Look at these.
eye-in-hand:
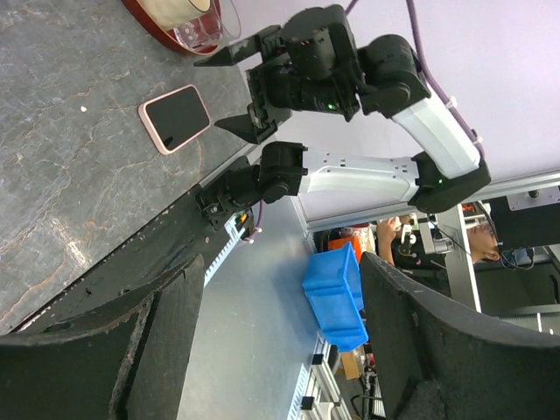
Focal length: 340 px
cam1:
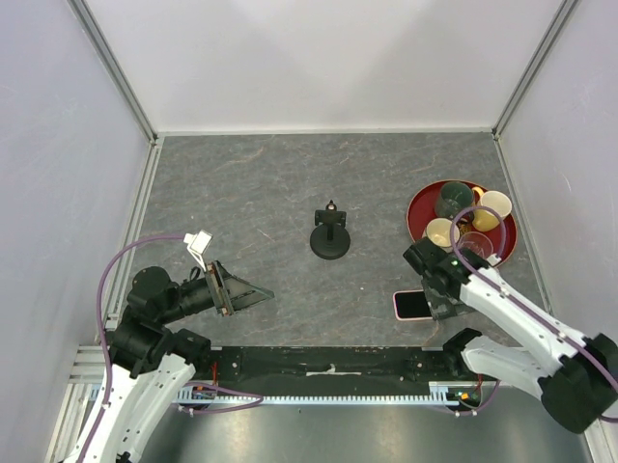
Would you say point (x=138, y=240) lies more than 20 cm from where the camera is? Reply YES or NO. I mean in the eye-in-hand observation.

YES.

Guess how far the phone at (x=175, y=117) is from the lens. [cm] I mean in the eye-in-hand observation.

51.4 cm.

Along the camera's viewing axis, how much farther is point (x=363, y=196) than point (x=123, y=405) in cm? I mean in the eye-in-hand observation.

81.9 cm.

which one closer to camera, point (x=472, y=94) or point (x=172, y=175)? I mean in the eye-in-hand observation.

Point (x=172, y=175).

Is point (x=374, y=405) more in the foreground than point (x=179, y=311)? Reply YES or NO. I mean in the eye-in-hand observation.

NO.

